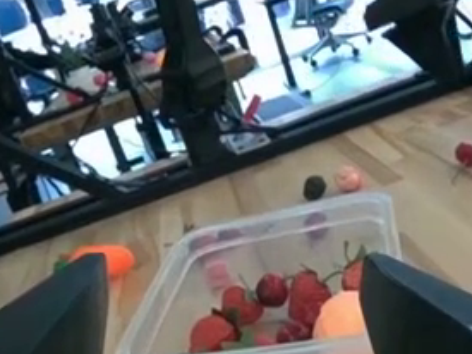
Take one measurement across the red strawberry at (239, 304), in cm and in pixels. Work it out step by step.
Actual span ≈ 3.2 cm
Edge pixels: (223, 291), (258, 319)
Span in the image = √((258 − 223)² + (319 − 291)²) = 45 px
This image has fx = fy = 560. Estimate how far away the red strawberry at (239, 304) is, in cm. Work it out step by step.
Distance from the camera = focal length × actual span ÷ span in the image = 560 × 3.2 ÷ 45 = 39.8 cm
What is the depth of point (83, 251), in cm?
60.9
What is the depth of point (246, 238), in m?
0.43
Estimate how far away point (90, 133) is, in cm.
185.4
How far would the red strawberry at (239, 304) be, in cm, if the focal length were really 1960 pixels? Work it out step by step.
Distance from the camera = focal length × actual span ÷ span in the image = 1960 × 3.2 ÷ 45 = 139.4 cm
